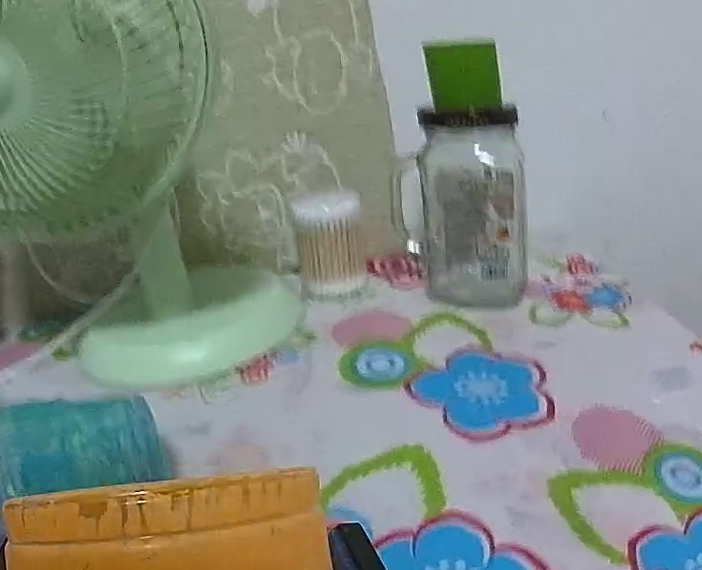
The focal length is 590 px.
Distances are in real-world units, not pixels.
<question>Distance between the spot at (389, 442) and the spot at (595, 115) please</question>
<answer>about 16.9 inches</answer>
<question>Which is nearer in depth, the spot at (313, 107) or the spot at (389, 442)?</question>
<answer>the spot at (389, 442)</answer>
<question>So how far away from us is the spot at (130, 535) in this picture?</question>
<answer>about 2.7 inches</answer>
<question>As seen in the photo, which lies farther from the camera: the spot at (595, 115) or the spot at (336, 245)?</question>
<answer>the spot at (595, 115)</answer>
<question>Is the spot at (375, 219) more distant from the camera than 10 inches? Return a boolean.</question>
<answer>true</answer>
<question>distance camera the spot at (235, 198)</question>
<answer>about 20.0 inches</answer>
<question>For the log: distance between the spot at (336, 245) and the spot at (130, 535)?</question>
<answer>about 15.5 inches</answer>
